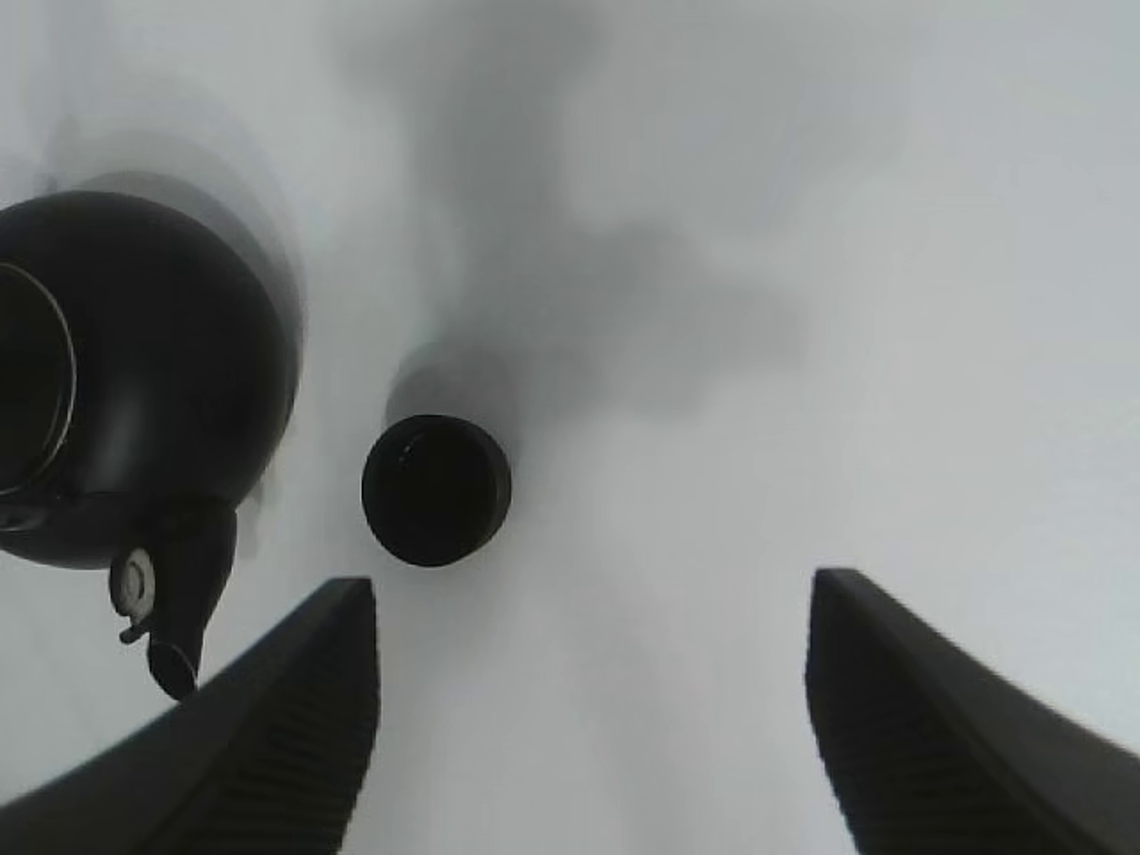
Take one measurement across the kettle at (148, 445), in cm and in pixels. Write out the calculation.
Real size ≈ 15.0 cm
Endpoints: (148, 202), (148, 665)
Apparent size = 665 - 202 = 463 px
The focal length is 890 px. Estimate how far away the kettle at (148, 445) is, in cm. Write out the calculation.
Distance = focal length · real size / apparent size = 890 · 15.0 / 463 = 28.8 cm
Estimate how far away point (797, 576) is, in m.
0.28
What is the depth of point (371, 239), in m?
0.34
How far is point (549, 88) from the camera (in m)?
0.31
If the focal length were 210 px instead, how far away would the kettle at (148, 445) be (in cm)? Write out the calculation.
Distance = focal length · real size / apparent size = 210 · 15.0 / 463 = 6.8 cm
